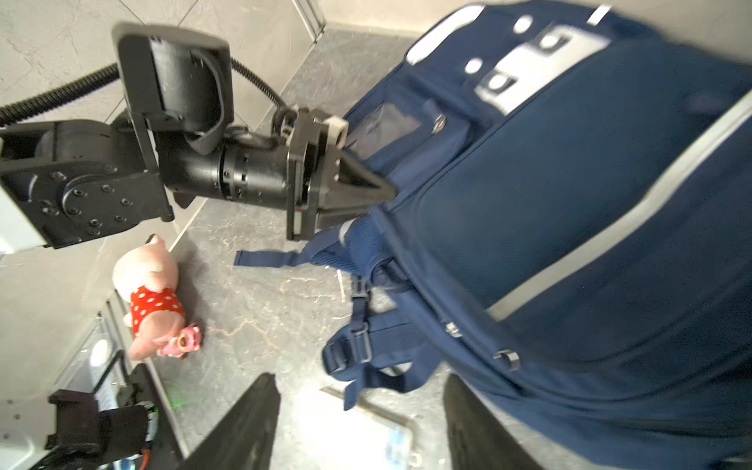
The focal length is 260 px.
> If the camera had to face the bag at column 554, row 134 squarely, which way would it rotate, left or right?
right
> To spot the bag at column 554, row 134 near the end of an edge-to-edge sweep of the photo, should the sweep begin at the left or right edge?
left
